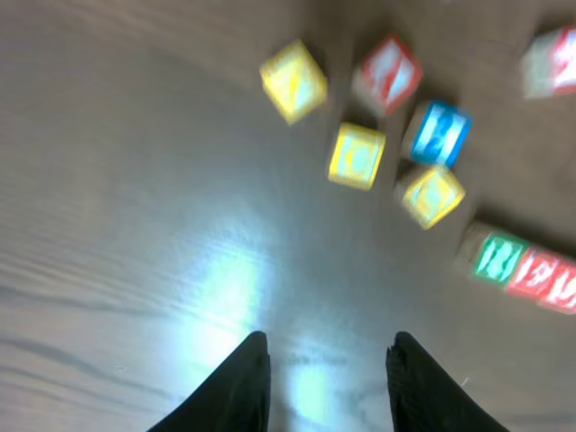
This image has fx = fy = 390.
gripper pushed 8 cm where it points... still short of the block at <359, 149>? Write 1 for yes and 0 for no.
1
Determine the left-right offset of the block at <359, 149> from the fingertips. Answer in cm.
Just about 2.2 cm right.
do i go right to grab the red-bordered cube at <575, 277>? Write 1 for yes and 0 for no.
1
In camera terms, does the TCP go up or down to point at the yellow cube at <292, 76>?
That's a move up.
can u tell if the yellow cube at <292, 76> is left or right of gripper
I'd say left.
Forward distance along the approach axis, fingertips to the red-bordered cube at <575, 277> (cm)?
Roughly 15.7 cm.
